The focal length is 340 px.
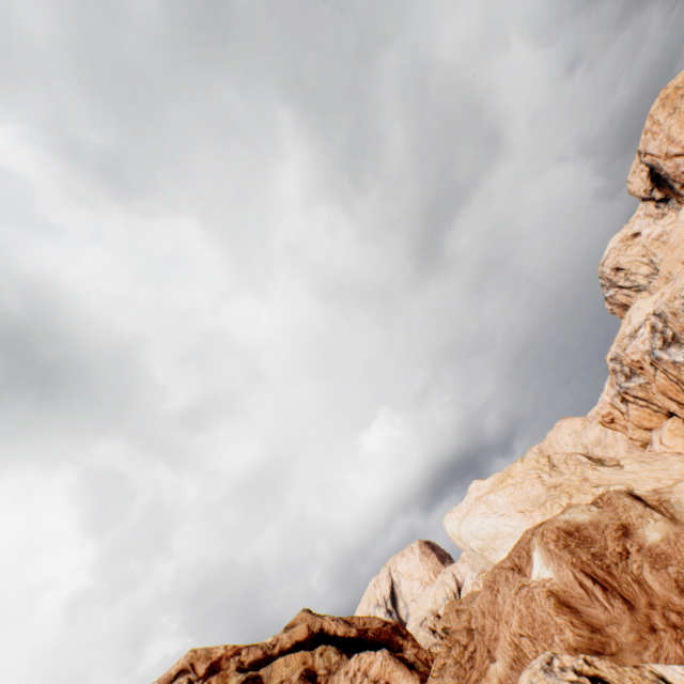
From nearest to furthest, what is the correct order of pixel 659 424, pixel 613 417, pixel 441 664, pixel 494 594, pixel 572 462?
pixel 494 594 < pixel 441 664 < pixel 572 462 < pixel 659 424 < pixel 613 417

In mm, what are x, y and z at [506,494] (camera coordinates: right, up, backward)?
(15230, -14139, -31750)

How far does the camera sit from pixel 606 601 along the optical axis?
55.1ft

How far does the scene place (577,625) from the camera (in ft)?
54.2

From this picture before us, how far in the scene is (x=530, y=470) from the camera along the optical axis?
3075cm

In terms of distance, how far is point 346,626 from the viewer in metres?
30.8

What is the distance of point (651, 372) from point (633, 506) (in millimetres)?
28488

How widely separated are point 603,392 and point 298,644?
56421mm

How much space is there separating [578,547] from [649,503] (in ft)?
18.4

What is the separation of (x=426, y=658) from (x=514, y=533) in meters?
14.1

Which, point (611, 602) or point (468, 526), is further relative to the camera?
point (468, 526)

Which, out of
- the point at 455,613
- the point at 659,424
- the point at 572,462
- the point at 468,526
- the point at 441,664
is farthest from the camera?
the point at 659,424

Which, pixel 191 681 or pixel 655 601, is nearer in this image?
pixel 655 601

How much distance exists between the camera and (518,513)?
29.8 metres

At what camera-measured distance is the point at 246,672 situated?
26172mm

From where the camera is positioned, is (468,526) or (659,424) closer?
(468,526)

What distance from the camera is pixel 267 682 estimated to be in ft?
84.8

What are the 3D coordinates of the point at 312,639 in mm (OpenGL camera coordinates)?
(-2543, -25756, -29594)

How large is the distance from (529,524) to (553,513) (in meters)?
2.11

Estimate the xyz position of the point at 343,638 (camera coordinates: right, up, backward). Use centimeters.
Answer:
(14, -2646, -3052)

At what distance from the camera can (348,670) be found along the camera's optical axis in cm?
2519

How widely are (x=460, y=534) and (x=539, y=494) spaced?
10.2 metres

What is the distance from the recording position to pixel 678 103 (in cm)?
6506
